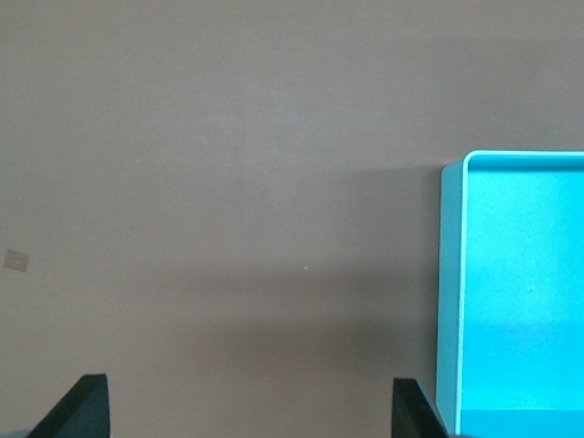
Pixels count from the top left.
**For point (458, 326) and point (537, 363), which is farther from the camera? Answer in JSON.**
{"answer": "point (537, 363)"}

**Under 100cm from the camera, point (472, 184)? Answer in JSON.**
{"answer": true}

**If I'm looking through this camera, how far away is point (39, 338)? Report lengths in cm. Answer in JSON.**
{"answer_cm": 59.3}

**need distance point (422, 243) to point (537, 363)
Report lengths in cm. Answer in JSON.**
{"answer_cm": 20.5}

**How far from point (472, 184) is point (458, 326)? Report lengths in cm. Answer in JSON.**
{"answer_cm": 18.0}

